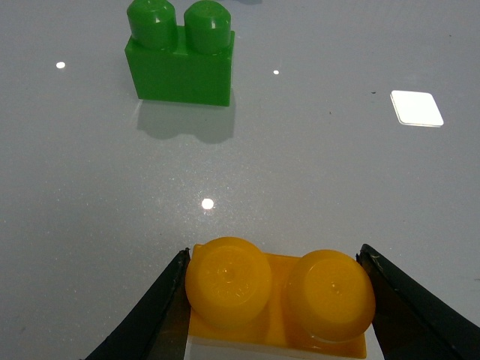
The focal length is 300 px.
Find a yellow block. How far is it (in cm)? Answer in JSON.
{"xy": [310, 303], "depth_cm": 8.0}
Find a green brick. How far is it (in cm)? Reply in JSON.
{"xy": [181, 64], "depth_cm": 18.1}
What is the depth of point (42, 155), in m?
0.181
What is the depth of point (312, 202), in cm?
17.5
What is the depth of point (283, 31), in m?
0.272
